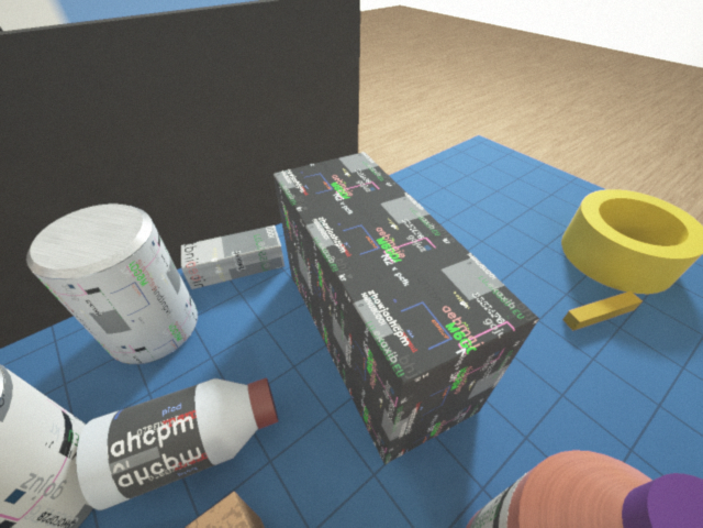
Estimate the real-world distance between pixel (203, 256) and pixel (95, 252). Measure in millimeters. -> roughly 114 mm
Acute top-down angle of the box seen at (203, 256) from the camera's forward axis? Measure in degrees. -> roughly 70 deg
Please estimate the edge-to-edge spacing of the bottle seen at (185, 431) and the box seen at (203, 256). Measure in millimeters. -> roughly 123 mm
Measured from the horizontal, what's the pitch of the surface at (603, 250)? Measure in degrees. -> roughly 90 deg
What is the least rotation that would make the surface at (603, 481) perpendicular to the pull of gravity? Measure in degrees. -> roughly 53 deg
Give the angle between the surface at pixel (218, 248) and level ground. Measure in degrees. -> roughly 0 deg
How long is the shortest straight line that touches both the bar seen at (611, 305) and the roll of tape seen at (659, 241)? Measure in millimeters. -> roughly 13 mm
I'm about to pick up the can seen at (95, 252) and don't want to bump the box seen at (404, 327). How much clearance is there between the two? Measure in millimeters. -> roughly 92 mm
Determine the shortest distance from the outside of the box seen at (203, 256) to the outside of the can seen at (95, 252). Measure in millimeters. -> roughly 11 mm
